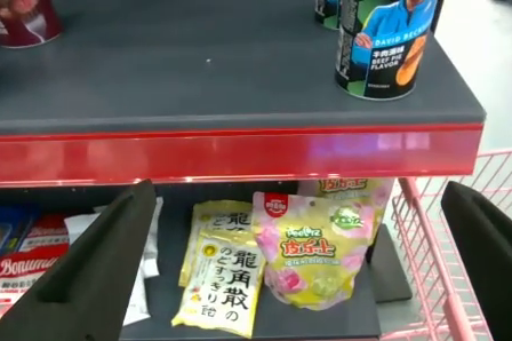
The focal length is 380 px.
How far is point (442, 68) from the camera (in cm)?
32.4
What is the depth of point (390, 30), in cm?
25.7
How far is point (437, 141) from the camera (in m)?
0.286
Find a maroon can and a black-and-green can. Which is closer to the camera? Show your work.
Maroon can: at (24, 23), depth ≈ 37.6 cm
Black-and-green can: at (385, 26), depth ≈ 25.6 cm
Depths: 25.6 < 37.6
Closer: black-and-green can
